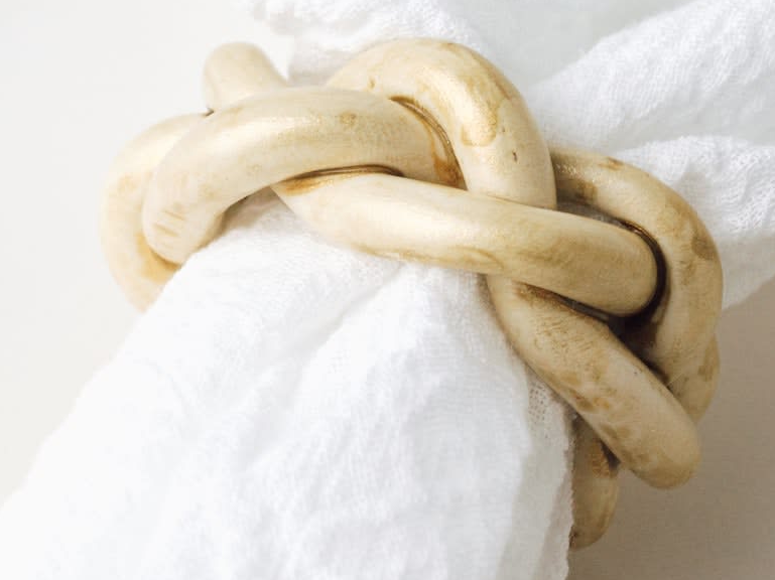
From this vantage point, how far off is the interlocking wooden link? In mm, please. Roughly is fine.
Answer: ~235 millimeters
